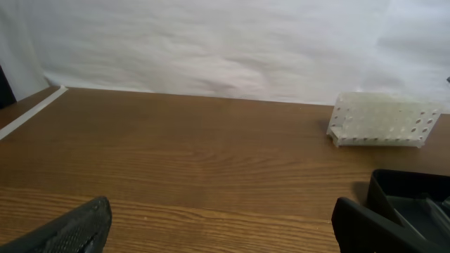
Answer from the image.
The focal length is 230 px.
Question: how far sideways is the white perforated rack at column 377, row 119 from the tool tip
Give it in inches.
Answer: It comes to 10.7 in to the right.

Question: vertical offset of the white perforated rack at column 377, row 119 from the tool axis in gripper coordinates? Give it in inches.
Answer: Go 4.0 in down.

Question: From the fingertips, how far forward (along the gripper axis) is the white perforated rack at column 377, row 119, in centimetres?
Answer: About 33.2 cm, forward only.

